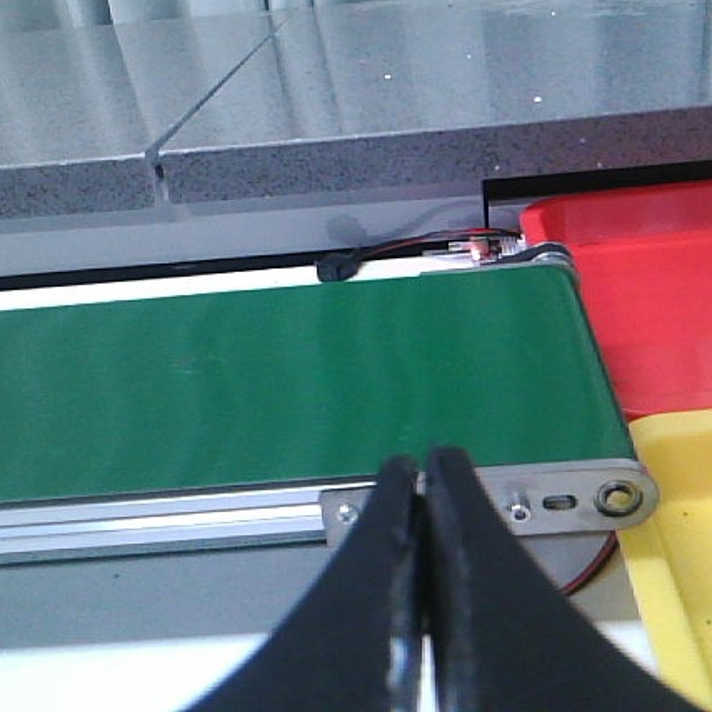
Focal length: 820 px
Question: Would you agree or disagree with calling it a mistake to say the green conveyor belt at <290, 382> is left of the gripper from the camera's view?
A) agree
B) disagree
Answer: B

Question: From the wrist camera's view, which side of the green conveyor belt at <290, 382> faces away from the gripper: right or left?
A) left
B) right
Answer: A

